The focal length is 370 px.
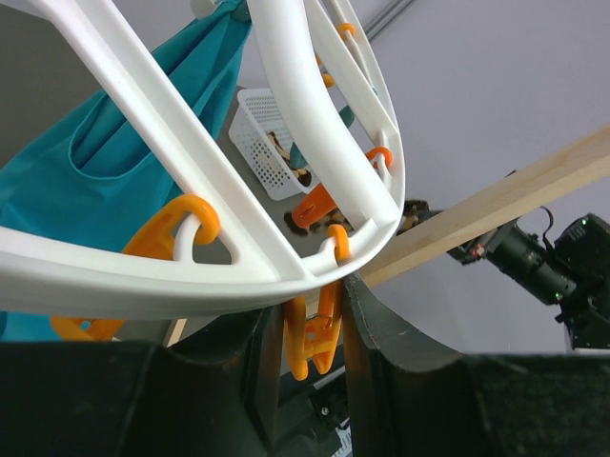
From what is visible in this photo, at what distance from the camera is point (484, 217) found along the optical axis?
0.742 ft

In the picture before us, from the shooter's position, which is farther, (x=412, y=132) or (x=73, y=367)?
(x=412, y=132)

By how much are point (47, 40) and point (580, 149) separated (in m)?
0.768

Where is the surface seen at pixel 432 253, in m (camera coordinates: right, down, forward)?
(0.082, 0.017, 0.251)

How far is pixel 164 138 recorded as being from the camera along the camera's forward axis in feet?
0.330

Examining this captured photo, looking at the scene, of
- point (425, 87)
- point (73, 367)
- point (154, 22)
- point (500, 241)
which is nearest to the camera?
point (73, 367)

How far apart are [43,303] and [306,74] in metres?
0.107

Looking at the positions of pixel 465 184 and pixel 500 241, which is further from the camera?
pixel 465 184

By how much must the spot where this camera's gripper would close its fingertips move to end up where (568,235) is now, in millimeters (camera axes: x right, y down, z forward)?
(313, -11, 297)

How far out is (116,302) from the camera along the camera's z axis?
0.078 meters

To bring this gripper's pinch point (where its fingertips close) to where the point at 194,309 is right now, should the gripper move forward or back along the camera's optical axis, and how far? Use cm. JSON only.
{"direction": "back", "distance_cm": 5.8}

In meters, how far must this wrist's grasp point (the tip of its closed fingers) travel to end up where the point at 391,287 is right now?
0.852

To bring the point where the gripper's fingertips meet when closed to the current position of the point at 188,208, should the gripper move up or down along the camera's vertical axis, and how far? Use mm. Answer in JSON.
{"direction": "up", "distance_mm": 24}

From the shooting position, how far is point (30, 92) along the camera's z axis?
0.552 metres

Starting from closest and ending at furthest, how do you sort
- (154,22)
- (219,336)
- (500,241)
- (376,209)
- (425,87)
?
(219,336), (376,209), (500,241), (154,22), (425,87)

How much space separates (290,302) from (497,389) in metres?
0.098

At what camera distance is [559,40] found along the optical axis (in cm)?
73.3

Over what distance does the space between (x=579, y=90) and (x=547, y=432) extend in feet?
2.963

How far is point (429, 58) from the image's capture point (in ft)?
2.905

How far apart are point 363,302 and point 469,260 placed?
0.429 metres

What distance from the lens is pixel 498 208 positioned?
0.222 meters

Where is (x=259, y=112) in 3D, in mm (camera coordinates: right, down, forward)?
(-123, -285, 910)

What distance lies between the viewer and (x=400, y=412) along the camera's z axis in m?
0.055

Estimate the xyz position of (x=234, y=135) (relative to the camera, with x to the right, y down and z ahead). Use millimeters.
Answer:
(-168, -210, 834)

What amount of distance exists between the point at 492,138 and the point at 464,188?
0.398 feet

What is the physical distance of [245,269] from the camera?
98 mm

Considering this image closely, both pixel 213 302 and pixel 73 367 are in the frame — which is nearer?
pixel 73 367
